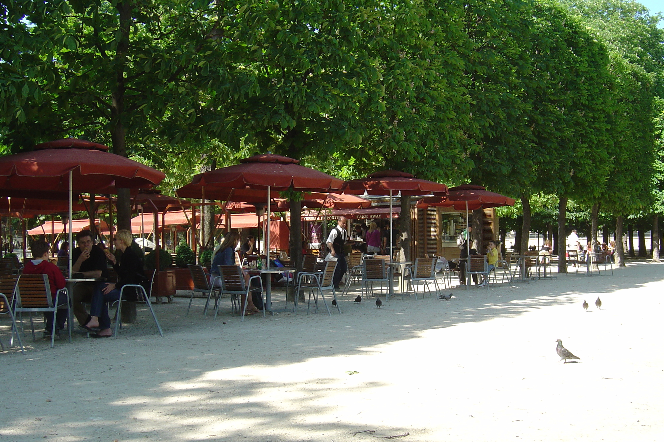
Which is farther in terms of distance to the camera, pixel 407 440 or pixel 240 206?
pixel 240 206

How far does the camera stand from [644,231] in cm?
4891

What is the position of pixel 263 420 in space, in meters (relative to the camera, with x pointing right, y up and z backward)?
(-0.50, -1.47, -5.13)

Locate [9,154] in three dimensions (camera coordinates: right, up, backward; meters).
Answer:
(-5.18, 1.07, -11.39)

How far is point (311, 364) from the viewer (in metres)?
7.36

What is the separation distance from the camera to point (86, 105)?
39.6ft

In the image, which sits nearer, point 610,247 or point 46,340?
point 46,340

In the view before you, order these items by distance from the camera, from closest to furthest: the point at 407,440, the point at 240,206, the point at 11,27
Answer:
the point at 407,440, the point at 11,27, the point at 240,206

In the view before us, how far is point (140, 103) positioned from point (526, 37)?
13.9 metres

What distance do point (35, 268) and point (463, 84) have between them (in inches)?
534

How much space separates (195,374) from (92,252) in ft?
11.7

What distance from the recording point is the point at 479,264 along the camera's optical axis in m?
18.4

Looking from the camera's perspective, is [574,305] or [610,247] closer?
[574,305]

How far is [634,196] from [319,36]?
20673 millimetres

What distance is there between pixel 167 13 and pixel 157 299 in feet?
18.4

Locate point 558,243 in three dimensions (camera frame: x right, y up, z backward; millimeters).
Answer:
(9086, -885, -27935)

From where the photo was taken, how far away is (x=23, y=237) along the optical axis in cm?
2789

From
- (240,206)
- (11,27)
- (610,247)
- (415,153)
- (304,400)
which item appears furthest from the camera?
(610,247)

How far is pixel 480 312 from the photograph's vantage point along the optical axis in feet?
40.5

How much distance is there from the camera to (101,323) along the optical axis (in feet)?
31.1

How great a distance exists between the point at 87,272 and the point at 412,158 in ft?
30.5

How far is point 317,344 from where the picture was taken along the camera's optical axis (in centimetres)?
872

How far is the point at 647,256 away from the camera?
47.4 m
